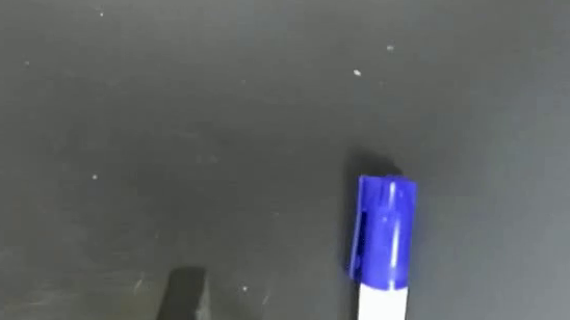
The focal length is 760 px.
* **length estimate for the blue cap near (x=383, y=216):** 3.9 cm.
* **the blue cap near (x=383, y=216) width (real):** 1.9 cm.
